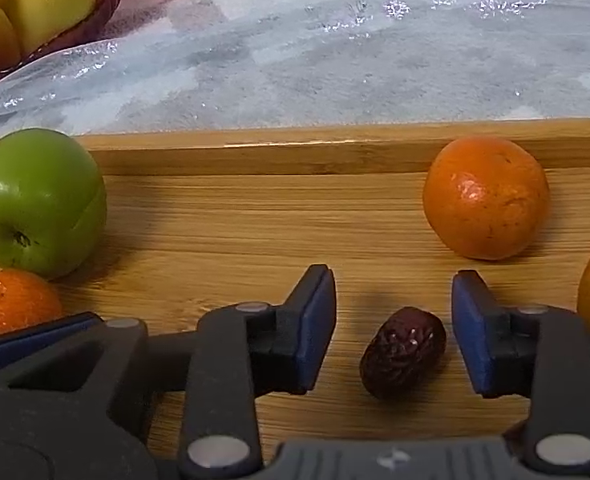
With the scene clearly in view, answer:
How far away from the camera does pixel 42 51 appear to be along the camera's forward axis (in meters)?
0.41

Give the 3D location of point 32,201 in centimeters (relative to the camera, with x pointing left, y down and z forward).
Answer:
(9.5, -1.1, 20.1)

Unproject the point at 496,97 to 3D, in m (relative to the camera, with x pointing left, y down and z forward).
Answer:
(-0.098, -0.069, 0.273)

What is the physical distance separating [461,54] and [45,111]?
0.26 m

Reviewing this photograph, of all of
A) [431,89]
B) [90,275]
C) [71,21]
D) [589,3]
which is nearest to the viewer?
[90,275]

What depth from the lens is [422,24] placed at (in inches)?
13.61

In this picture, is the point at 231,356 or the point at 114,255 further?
the point at 114,255

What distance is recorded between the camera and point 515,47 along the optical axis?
0.30 meters

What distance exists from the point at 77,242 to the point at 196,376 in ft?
0.49

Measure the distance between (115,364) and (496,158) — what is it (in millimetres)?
137

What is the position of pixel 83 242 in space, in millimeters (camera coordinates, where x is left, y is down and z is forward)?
(80, 3, 218)

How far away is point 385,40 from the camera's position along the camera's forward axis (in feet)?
1.11

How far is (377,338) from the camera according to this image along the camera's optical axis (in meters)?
0.17

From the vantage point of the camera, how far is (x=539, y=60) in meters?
0.29

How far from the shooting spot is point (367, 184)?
233 mm

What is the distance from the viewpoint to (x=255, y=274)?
21.5cm

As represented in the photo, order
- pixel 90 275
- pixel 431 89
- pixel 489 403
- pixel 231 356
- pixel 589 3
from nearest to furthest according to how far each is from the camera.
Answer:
pixel 231 356
pixel 489 403
pixel 90 275
pixel 431 89
pixel 589 3

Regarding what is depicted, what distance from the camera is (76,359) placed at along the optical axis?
3.51 inches

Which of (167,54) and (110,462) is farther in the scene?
(167,54)

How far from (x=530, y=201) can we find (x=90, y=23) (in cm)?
37.8

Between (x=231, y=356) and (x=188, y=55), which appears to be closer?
(x=231, y=356)

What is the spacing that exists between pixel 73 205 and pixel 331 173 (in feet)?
0.34

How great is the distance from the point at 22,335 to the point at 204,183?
11.3 cm
